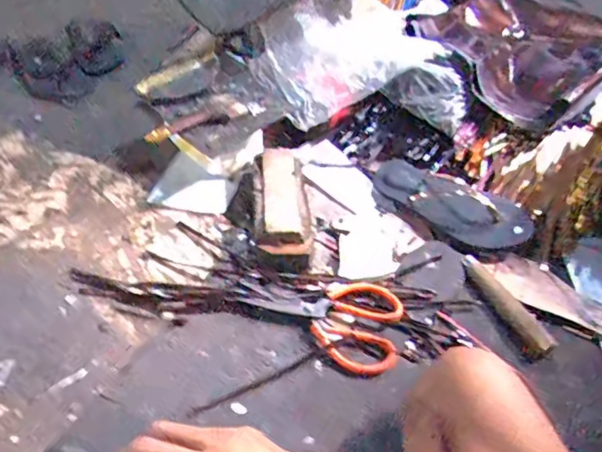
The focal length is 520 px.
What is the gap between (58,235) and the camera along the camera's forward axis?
0.761 metres

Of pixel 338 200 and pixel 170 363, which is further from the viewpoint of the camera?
pixel 338 200

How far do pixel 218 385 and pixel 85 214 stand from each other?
361 mm

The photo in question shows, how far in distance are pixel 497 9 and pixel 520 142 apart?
0.511 meters

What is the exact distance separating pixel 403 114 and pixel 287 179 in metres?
0.282

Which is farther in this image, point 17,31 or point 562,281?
point 17,31

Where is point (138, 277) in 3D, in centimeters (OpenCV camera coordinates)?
(-22.8, 7.2, 71.8)

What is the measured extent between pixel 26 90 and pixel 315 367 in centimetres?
78.1

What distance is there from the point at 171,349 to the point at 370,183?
44.4cm

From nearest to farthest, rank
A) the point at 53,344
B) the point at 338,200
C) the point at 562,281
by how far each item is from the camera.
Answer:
the point at 53,344
the point at 562,281
the point at 338,200

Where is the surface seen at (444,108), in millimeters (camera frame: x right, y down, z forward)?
(251, -205, 922)

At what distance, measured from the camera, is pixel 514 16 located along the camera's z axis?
3.714 feet

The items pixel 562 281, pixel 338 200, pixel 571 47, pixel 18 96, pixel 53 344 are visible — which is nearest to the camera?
pixel 53 344

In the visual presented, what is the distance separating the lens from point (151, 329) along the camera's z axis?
0.665 metres

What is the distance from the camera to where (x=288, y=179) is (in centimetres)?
80.9

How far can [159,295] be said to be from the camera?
0.700 metres

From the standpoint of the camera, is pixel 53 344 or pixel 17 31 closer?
pixel 53 344

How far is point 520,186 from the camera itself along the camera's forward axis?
85.7 centimetres

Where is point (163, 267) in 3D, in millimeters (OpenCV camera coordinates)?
(-197, 59, 734)

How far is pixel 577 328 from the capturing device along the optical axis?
0.726 m

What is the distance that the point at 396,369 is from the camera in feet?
2.096

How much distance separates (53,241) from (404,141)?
0.616m

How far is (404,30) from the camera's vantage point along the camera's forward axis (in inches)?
39.49
